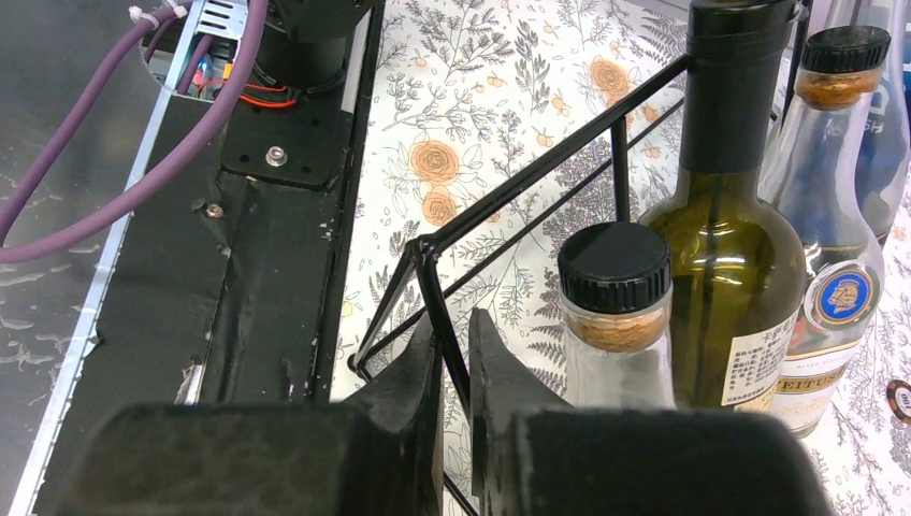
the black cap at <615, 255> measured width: 2.7 cm
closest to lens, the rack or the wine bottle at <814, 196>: the rack
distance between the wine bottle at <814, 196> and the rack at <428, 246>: 22.1 cm
